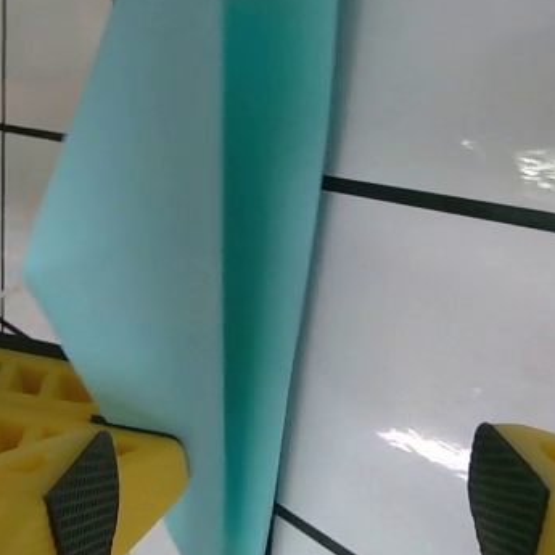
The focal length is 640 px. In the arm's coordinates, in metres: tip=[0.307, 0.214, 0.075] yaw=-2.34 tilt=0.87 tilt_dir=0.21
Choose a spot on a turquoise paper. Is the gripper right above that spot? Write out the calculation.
Turquoise paper: pixel (171, 253)
Going straight down, the gripper lands at: (498, 376)
Error right in the image ≈ -0.050 m
Error up in the image ≈ 0.028 m
Image right, in the arm's axes = (cos(yaw), sin(yaw)) = (cos(-2.34), sin(-2.34)) = (-0.696, -0.718)
Image up, in the arm's axes = (-sin(yaw), cos(yaw)) = (0.718, -0.696)
Move = error right × image right + error up × image up = -0.050 × (-0.696, -0.718) + 0.028 × (0.718, -0.696) = (0.055, 0.016) m
Goal = tip + move = (0.307, 0.214) + (0.055, 0.016) = (0.362, 0.230) m
Distance to move = √(0.055² + 0.016²) = 0.057 m
Lined up (within 0.02 m)? 0.057 ≥ 0.02, so no
